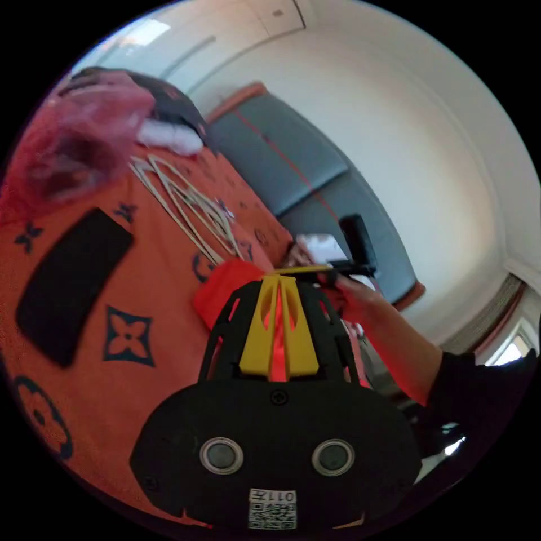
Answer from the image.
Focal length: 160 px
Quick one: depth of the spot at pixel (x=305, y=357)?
~66 mm
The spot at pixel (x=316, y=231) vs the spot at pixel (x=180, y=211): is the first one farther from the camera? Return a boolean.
True
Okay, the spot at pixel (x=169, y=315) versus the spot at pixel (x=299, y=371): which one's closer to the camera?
The spot at pixel (x=299, y=371)
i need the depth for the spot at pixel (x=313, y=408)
~42 mm
